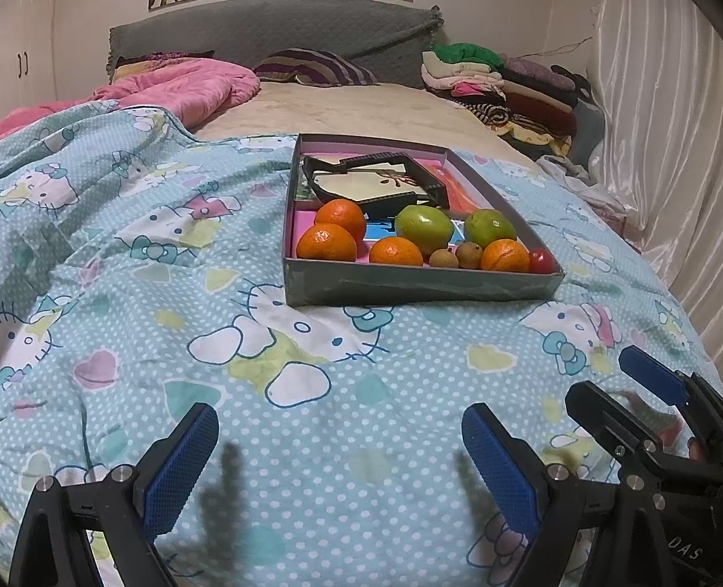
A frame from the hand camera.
Prompt: Looking at this photo, is pixel (x=137, y=422) or pixel (x=497, y=69) farther from where the picture was taken? Tell me briefly.
Response: Looks like pixel (x=497, y=69).

Prompt: Looking at this photo, is pixel (x=213, y=531) or pixel (x=359, y=491) farther from where the picture was taken? Tell me briefly.
Response: Looks like pixel (x=359, y=491).

Prompt: Looking at this photo, is pixel (x=466, y=438) or pixel (x=340, y=175) farther from where the picture was taken? Tell me briefly.
Response: Looks like pixel (x=340, y=175).

Prompt: Range to pixel (x=348, y=539)? Round it. Tell me briefly.
Response: I'd estimate 0.10 meters.

Prompt: what's the real distance pixel (x=497, y=69) to pixel (x=213, y=531)
Round it. Tell me briefly.
Response: Close to 2.00 meters.

